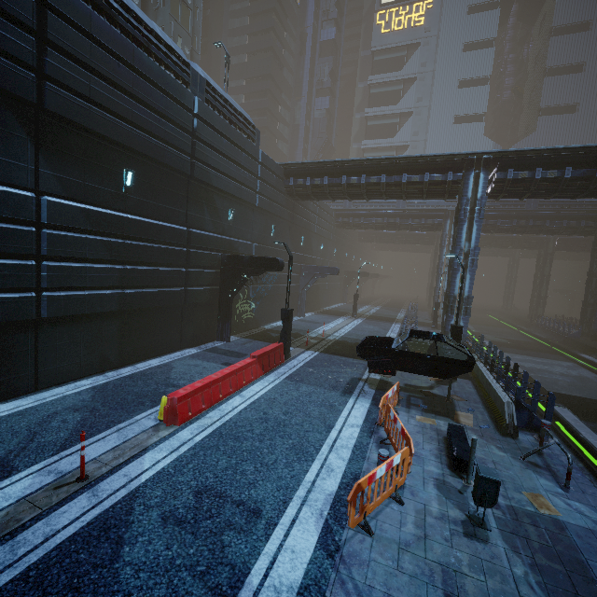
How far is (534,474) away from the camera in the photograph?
23.6 ft

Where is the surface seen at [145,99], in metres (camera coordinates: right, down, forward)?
(-5.76, -7.53, 11.28)

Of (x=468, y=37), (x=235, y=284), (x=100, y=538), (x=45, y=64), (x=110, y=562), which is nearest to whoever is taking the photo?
(x=110, y=562)

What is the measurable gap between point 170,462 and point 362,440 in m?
4.77

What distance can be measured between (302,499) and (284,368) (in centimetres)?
753

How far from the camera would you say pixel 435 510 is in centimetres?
579

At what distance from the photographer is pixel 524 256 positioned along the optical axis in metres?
54.9

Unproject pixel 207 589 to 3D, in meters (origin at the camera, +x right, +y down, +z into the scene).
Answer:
(-1.24, 3.95, 4.06)

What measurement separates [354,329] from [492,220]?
19.7 m

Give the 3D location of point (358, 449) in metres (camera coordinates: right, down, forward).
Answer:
(1.54, 3.84, 7.62)

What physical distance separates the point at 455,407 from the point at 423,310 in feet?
119

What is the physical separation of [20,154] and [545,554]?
14.7 meters

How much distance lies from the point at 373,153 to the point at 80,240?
60.3 metres

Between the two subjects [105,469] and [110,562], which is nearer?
[110,562]

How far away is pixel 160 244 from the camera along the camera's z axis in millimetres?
12789

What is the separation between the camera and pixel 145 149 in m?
11.5

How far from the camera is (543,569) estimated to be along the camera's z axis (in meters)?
4.75

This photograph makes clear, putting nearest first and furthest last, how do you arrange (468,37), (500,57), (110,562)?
(110,562) < (468,37) < (500,57)

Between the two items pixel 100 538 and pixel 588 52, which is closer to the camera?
pixel 100 538

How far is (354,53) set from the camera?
72500 mm

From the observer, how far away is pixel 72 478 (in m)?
5.79

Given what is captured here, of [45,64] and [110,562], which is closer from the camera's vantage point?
[110,562]

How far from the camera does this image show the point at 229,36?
4984cm
